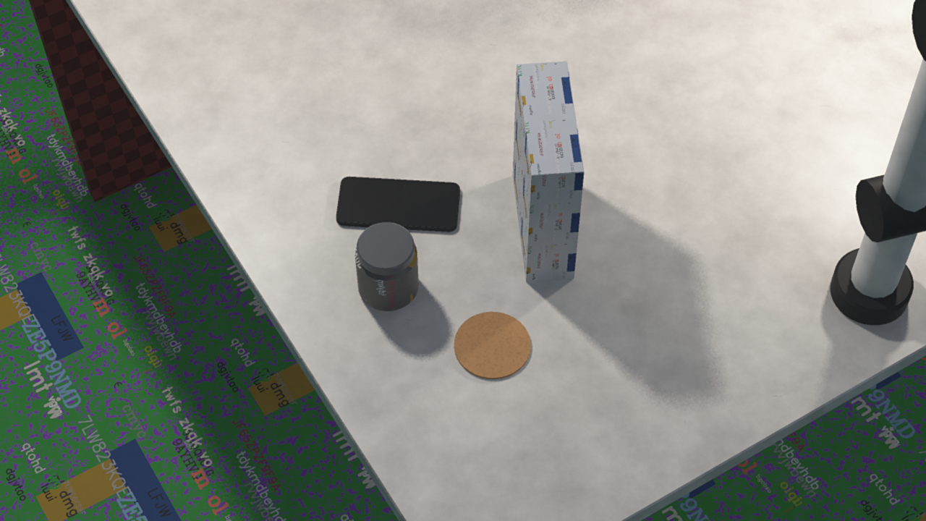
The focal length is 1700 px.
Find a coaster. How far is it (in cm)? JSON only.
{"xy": [492, 345], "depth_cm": 207.3}
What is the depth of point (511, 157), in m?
2.236
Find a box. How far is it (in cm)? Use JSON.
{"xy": [547, 171], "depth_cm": 194.4}
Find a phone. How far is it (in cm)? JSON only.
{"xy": [398, 203], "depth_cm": 218.5}
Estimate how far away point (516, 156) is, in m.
2.138
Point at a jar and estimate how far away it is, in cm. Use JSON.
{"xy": [387, 266], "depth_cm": 202.7}
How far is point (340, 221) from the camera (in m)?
2.170
